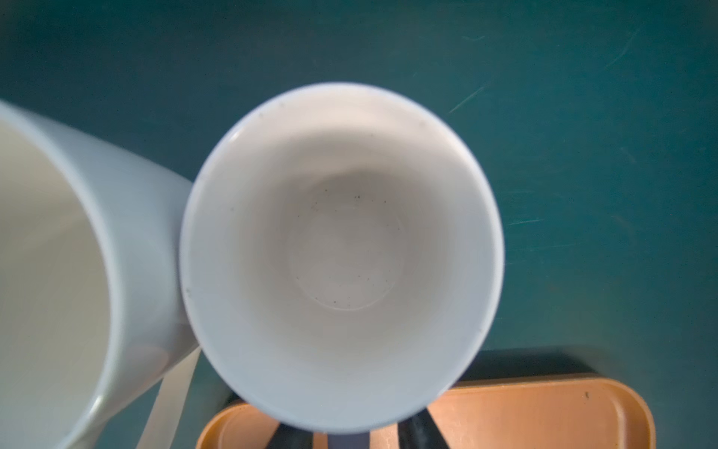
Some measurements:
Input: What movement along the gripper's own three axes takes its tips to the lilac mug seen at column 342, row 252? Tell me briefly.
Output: 0.6 centimeters left, 2.3 centimeters up and 5.5 centimeters forward in the hand's frame.
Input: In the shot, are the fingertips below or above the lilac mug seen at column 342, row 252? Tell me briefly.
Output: In the shot, the fingertips are below the lilac mug seen at column 342, row 252.
